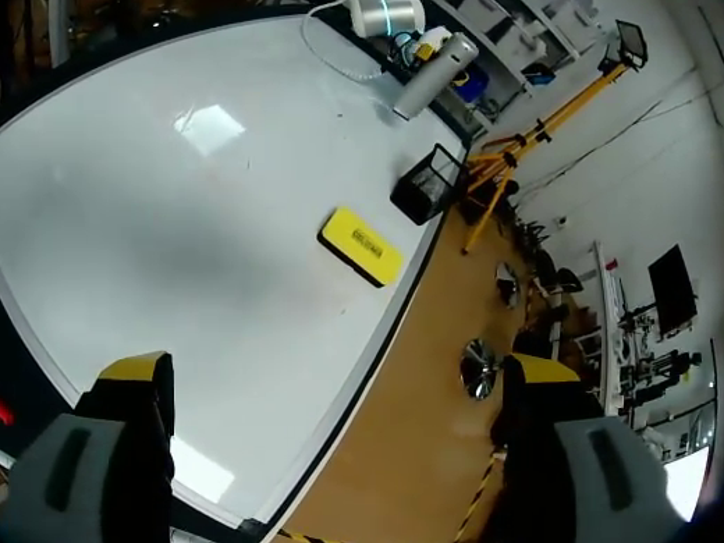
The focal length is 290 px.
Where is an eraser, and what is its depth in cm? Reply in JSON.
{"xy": [361, 245], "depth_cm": 35.9}
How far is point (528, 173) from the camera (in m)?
2.20
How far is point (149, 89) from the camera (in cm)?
32.7
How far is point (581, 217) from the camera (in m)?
2.13
